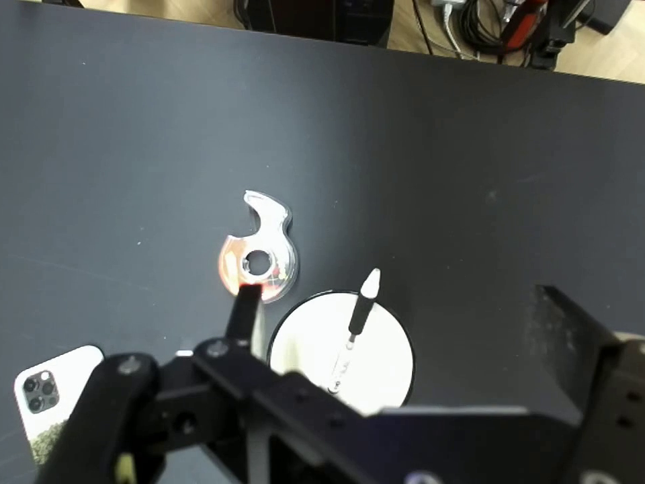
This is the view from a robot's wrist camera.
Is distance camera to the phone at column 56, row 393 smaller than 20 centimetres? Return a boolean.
False
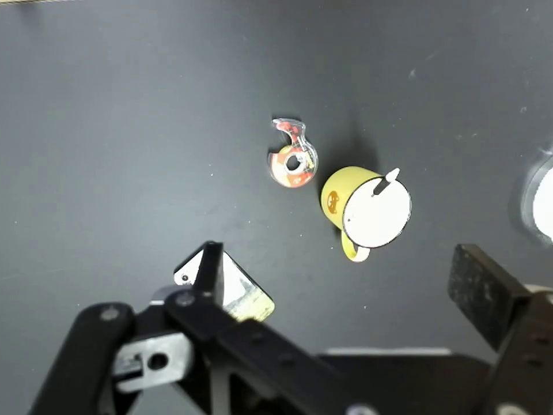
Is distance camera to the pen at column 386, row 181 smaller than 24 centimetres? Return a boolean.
False
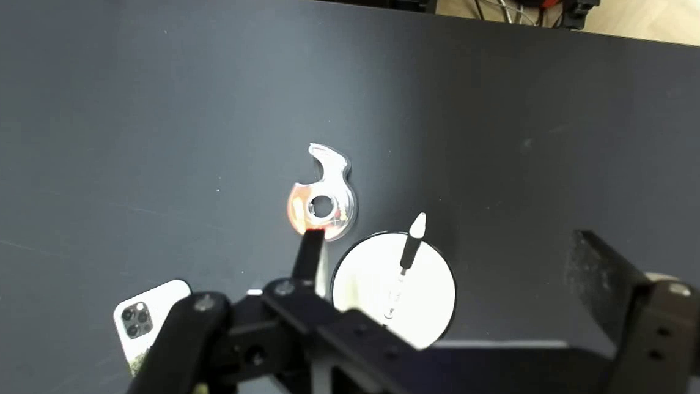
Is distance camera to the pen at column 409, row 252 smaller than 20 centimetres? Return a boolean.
False
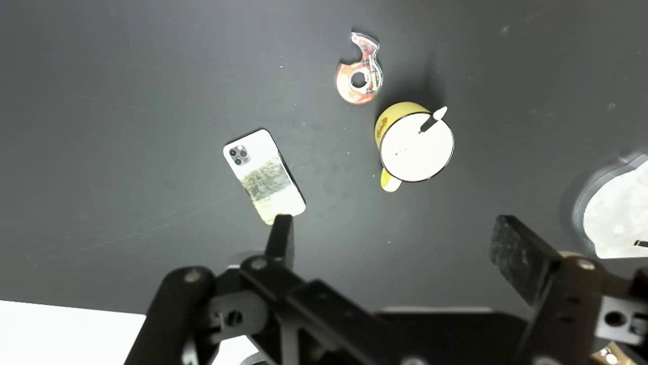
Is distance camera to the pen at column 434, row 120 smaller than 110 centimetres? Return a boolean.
True
